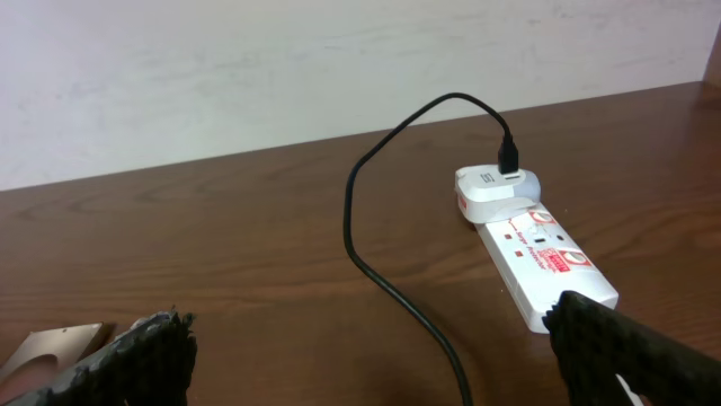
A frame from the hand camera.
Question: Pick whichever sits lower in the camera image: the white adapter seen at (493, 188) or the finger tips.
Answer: The finger tips.

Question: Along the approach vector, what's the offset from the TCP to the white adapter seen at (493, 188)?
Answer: ~22.4 cm.

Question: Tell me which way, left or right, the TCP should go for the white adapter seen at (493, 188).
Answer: Right.

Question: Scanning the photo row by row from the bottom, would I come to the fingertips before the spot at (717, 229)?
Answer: Yes.

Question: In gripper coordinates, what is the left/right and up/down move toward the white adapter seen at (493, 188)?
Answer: 11.8 cm to the right and 5.1 cm down.

